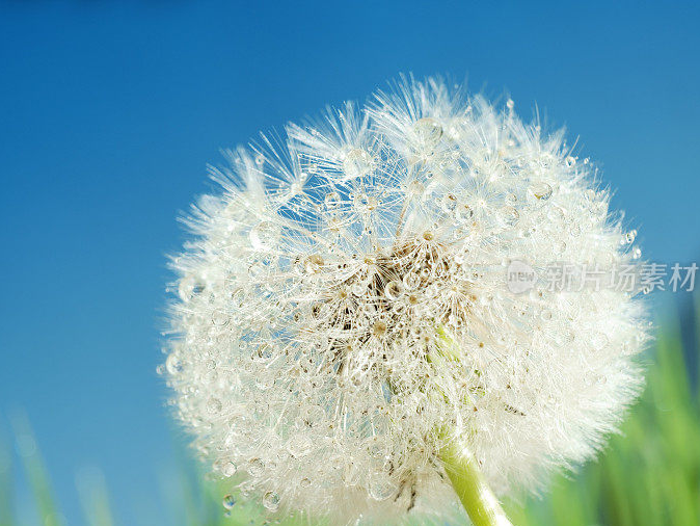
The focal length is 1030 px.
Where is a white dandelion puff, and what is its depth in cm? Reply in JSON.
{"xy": [401, 312], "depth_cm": 8.8}
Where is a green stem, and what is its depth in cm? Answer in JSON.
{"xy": [479, 500], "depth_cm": 9.0}
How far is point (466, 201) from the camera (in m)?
0.091
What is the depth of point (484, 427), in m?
0.091
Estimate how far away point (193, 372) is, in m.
0.097
